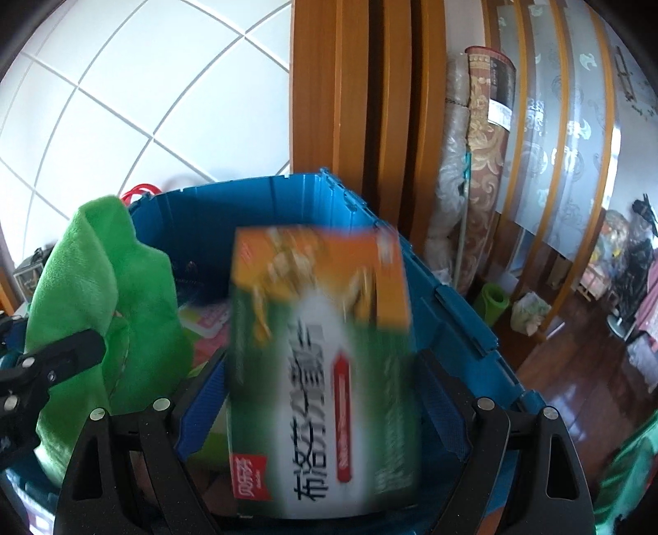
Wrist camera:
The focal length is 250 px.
The surface at (495,364) sits 11.2 centimeters from the camera.
Between the surface at (238,396) and the surface at (418,228), the nearer to the camera turns out to be the surface at (238,396).
The photo places the surface at (462,373) at a depth of 13.7 centimeters.
Taking depth into account, the surface at (418,228) and the surface at (257,224) are 59.7 centimeters apart.
Measured from the camera, the surface at (257,224) sits behind the surface at (329,210) by 10.0 centimeters.
The surface at (238,396) and the surface at (462,373) sit about 13.2 centimeters from each other.
The surface at (352,411) lies at roughly 9.3 centimeters from the camera.
